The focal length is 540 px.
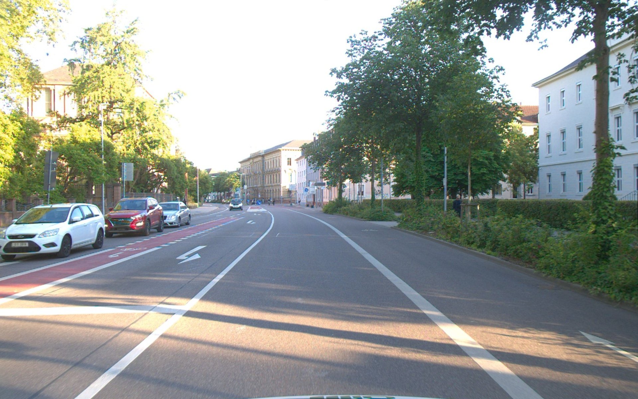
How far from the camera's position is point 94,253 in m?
16.3

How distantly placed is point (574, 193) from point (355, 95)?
35806mm

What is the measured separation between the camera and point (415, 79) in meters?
24.0

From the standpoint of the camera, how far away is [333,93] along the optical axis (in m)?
25.9

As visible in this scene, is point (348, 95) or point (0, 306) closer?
point (0, 306)

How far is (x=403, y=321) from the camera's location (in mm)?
6850

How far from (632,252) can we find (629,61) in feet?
14.4

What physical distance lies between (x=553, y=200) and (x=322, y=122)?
1412 inches

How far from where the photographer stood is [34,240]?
14.6m

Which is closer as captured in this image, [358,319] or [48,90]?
[358,319]

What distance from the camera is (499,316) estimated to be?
7.34 metres

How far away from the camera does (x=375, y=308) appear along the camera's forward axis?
299 inches

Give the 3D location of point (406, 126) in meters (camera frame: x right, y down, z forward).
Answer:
(3.98, -3.19, 25.81)

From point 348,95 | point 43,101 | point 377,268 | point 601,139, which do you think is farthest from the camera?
point 43,101

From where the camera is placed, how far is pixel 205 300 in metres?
8.17

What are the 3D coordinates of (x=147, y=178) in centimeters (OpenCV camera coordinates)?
(-2059, -202, 6233)

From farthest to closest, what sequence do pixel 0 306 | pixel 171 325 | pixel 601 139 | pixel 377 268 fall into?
pixel 377 268, pixel 601 139, pixel 0 306, pixel 171 325

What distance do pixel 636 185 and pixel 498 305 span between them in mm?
40617

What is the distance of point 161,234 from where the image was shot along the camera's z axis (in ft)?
80.1

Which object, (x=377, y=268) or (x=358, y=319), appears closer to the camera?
(x=358, y=319)

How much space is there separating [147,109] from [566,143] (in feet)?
133

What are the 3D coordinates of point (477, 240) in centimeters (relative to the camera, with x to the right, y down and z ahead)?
(485, 135, 1705)

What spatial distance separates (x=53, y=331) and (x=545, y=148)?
58.5 m
